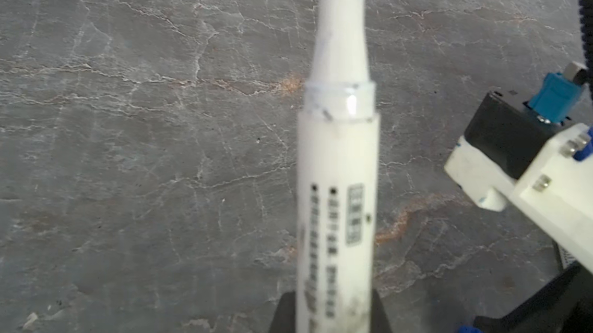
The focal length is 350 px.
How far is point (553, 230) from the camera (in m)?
0.132
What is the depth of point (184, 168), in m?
0.200
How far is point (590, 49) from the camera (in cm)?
10.5
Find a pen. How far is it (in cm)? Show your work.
Pixel: (336, 120)
Endpoints: (297, 190), (376, 191)
Size in the image = √((376 - 297)² + (191 - 190)²) = 79 px
Physical size ≈ 1.3 cm
Distance from the camera = focal length × physical size / size in the image = 350 × 1.3 / 79 = 5.8 cm
